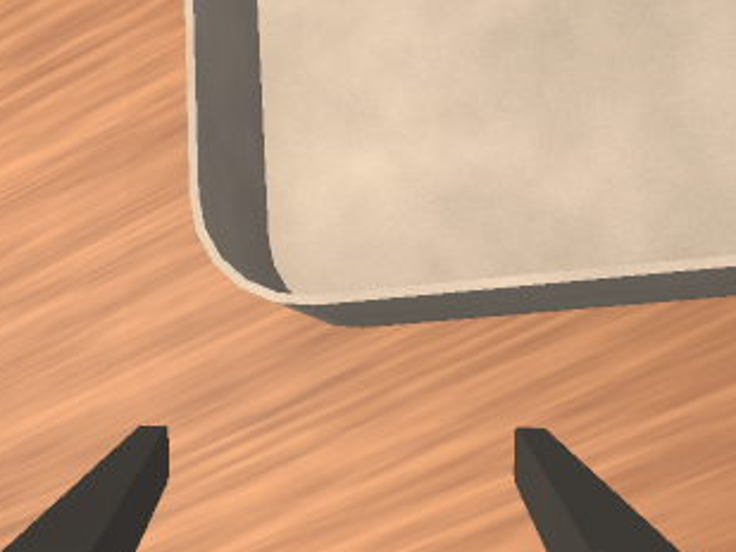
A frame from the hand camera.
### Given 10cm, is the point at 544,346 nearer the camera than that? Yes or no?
No

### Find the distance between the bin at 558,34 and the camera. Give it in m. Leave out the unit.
0.236

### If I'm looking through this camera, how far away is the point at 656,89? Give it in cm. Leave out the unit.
22.9

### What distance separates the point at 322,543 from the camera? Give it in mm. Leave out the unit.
230

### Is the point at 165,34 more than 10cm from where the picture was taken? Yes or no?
Yes

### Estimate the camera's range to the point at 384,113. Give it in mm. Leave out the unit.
242

